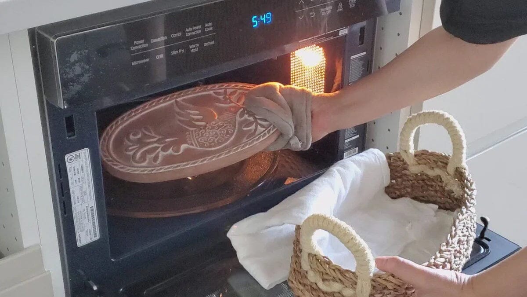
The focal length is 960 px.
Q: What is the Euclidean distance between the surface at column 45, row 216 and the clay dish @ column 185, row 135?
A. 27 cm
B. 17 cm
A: A.
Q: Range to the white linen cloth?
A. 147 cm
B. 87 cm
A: A.
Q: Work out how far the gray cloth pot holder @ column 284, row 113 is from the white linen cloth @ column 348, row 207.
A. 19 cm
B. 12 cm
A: A.
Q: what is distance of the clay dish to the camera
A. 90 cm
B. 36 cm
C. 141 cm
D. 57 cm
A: C.
